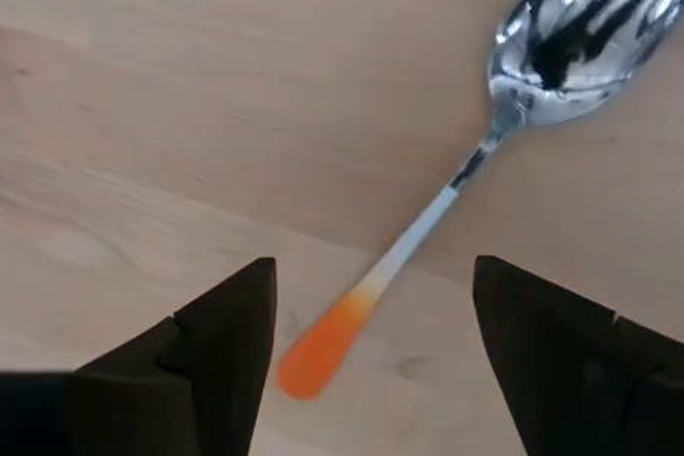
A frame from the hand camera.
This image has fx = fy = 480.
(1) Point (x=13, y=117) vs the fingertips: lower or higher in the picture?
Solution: Higher
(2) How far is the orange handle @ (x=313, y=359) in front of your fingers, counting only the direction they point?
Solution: Approximately 66 millimeters
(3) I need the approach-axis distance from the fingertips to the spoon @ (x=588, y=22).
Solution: Approximately 53 millimeters
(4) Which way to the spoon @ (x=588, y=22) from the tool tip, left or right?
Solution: Right
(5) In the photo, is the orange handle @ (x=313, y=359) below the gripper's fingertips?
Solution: Yes
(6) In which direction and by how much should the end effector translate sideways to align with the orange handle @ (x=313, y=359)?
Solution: 16 millimeters left
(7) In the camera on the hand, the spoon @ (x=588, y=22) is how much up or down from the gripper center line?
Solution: 54 millimeters up
